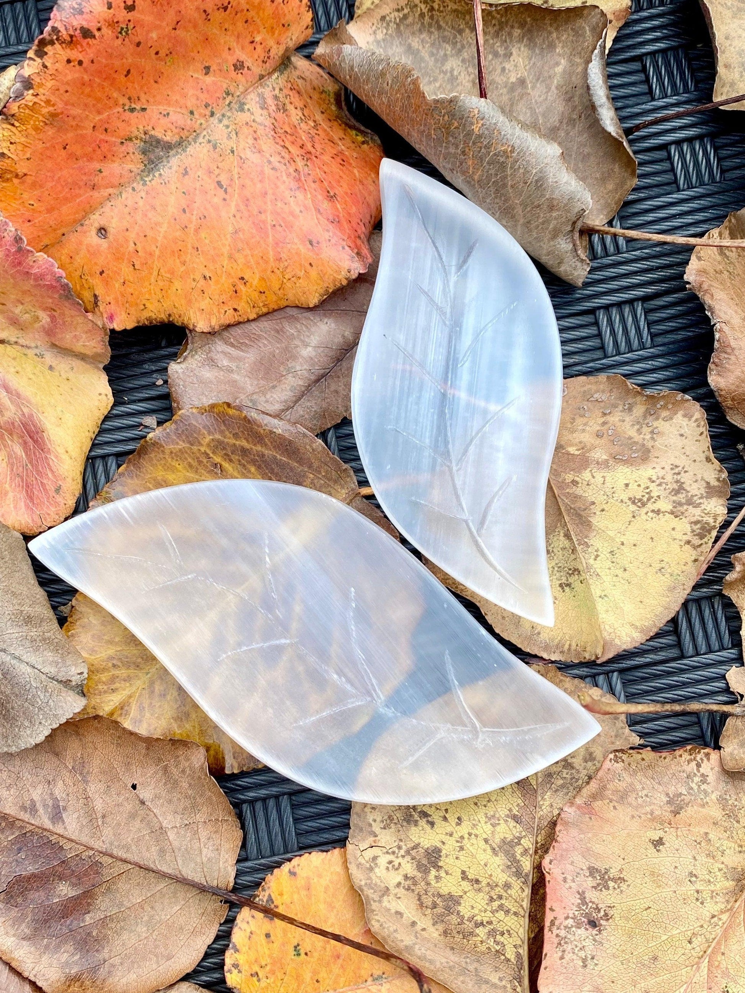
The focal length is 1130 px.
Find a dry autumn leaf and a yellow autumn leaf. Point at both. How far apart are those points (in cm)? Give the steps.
Dry autumn leaf: at (172, 466), depth ≈ 20.3 cm
Yellow autumn leaf: at (620, 518), depth ≈ 20.4 cm
Offset across the image ≈ 8.1 cm
Depth offset = 20.4 − 20.3 = 0.1 cm
Distance = √(offset across the image² + depth offset²) = √(8.1² + 0.1²) = 8.1 cm
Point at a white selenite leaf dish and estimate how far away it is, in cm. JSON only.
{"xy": [316, 643], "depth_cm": 20.2}
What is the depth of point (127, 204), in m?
0.200
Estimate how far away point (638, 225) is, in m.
0.211
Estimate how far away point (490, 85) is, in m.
0.202
